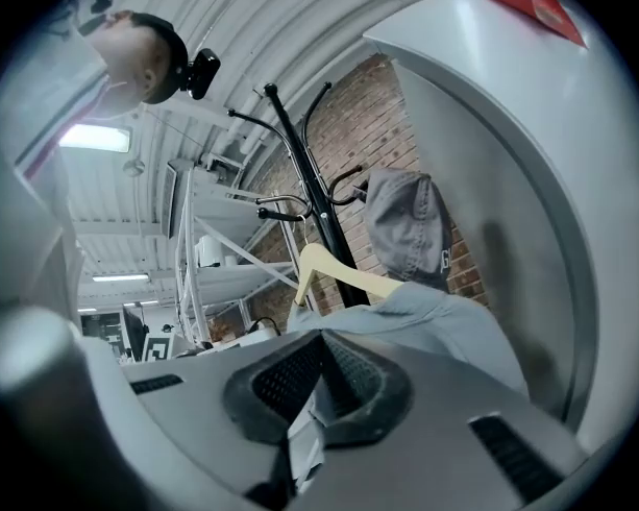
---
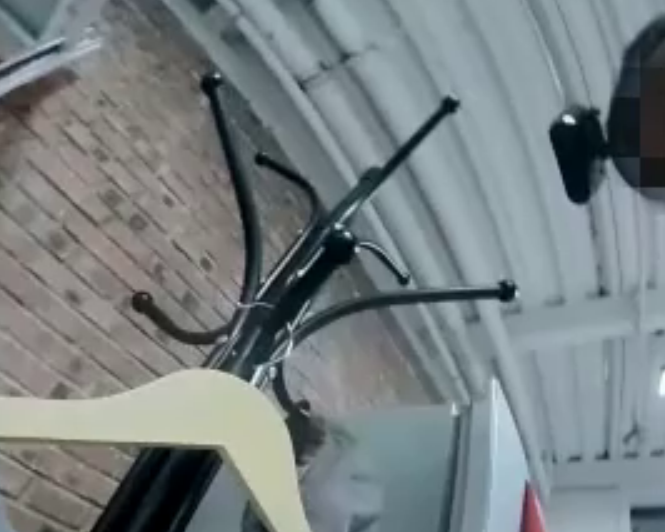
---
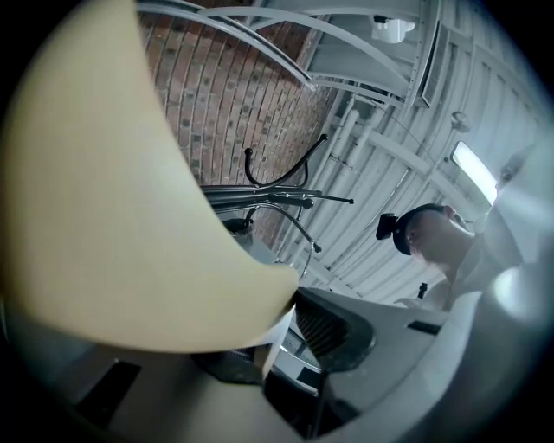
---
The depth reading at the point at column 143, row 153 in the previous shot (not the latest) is 94.8 cm.
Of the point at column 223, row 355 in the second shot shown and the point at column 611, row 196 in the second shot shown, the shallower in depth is the point at column 223, row 355 in the second shot shown.
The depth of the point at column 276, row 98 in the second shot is 146.1 cm.
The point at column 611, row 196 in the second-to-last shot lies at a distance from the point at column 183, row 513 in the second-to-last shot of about 201.1 cm.
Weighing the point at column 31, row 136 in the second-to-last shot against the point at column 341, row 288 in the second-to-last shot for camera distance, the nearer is the point at column 31, row 136 in the second-to-last shot.
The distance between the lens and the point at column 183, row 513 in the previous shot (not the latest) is 20.1 cm.
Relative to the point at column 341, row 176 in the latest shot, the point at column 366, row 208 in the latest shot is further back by 28.9 cm.
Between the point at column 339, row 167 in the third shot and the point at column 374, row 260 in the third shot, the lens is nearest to the point at column 339, row 167 in the third shot.
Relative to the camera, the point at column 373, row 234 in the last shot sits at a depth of 149.2 cm.
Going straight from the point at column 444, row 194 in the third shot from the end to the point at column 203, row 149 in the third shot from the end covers 207.8 cm.
